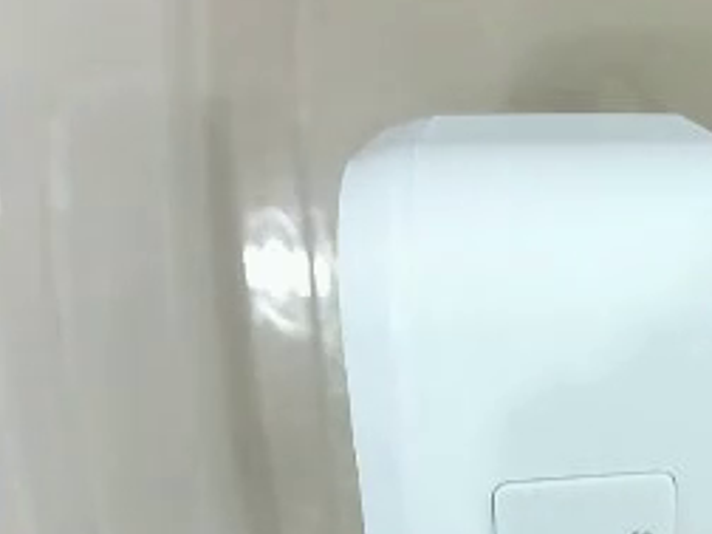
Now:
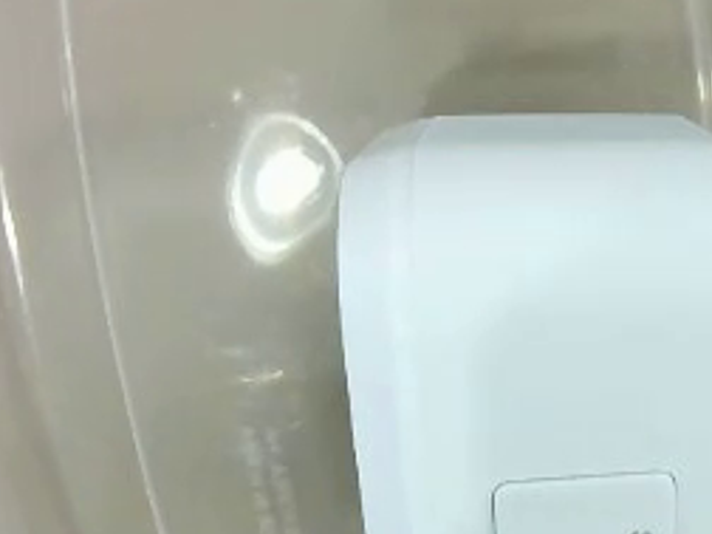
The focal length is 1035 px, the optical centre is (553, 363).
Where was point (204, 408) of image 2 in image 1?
hidden
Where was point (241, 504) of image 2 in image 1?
hidden
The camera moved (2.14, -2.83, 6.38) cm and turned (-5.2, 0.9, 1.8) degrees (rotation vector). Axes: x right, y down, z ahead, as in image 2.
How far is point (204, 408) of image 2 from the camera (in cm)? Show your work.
In image 1: hidden, so can't triangulate
Estimated depth ≈ 19.5 cm
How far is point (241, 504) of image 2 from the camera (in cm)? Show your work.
In image 1: hidden, so can't triangulate
Estimated depth ≈ 20.2 cm
